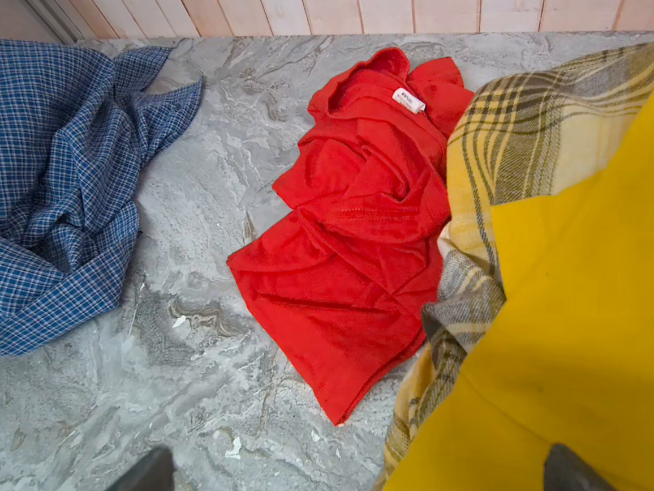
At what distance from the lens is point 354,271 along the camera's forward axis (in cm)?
30.8

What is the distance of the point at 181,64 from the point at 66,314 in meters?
0.357

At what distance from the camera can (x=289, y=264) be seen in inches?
12.96

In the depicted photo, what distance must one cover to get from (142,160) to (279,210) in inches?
7.56

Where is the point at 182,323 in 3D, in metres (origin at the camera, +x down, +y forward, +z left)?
(0.064, 0.341, 0.123)

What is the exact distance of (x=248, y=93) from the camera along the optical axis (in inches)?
18.68

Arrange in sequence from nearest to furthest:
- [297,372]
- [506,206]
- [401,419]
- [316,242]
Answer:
1. [506,206]
2. [401,419]
3. [297,372]
4. [316,242]

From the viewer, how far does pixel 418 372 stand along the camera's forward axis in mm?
205

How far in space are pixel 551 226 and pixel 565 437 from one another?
8.3cm

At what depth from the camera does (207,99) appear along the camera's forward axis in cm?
49.4

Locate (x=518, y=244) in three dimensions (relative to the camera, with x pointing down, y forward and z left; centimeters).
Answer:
(0.0, 17.0, -8.9)

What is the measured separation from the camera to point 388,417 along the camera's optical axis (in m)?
0.252

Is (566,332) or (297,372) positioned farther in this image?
(297,372)

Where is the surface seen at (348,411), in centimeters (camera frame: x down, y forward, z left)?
(10.6, 25.7, -1.5)

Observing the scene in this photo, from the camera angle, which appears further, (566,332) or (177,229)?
(177,229)

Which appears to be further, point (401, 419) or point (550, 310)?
point (401, 419)

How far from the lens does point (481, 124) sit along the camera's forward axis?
225mm

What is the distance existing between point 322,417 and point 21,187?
34.0cm

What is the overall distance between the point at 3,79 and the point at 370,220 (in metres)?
0.365

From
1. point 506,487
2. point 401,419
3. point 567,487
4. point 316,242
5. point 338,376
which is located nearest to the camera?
point 567,487

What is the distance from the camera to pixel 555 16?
385 mm

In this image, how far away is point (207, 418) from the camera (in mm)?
292

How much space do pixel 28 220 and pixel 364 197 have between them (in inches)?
12.73
